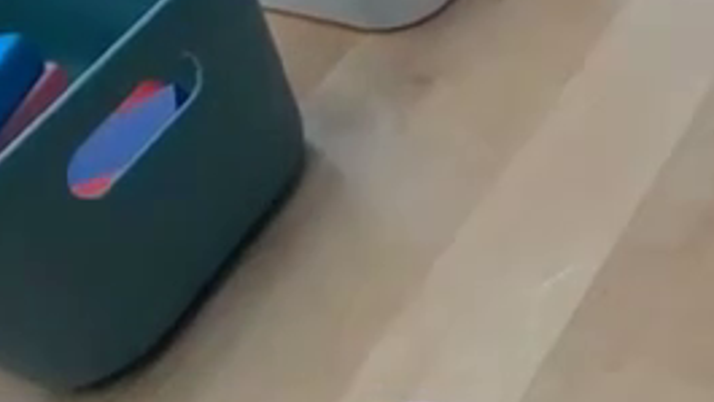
Between pixel [623, 333] and pixel [101, 39], which is nearer the lens? Use a full sentence.
Comparing how far pixel [101, 39] and pixel [623, 333] are from the camera, the nearer is pixel [623, 333].
Say the depth of pixel [674, 400]. Use a full sentence.
The distance from the camera to pixel [674, 400] comes out to 7.5 inches.
How far back from the lens is pixel [704, 168]? Use a full sentence.
Looking through the camera, pixel [704, 168] is about 9.3 inches away.
Distance of pixel [1, 17] from camera < 25 inches?
yep
Check which of pixel [163, 39] and pixel [327, 1] is farther from the camera. Use a full sentence.
Between pixel [327, 1] and pixel [163, 39], the one that lies farther from the camera is pixel [327, 1].
How much is the distance from pixel [163, 39] to pixel [1, 17]? Use a full sentence.
distance from pixel [163, 39] to pixel [1, 17] is roughly 6.9 inches
In the actual world, pixel [101, 39] is how far from pixel [674, 400]? Use a full sentence.
Going straight from pixel [101, 39] to pixel [674, 400] covers 10.2 inches.
